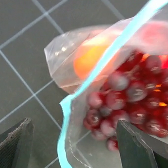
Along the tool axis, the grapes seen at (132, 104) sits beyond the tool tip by 50 millimetres.
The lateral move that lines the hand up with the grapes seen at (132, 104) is 63 millimetres right.
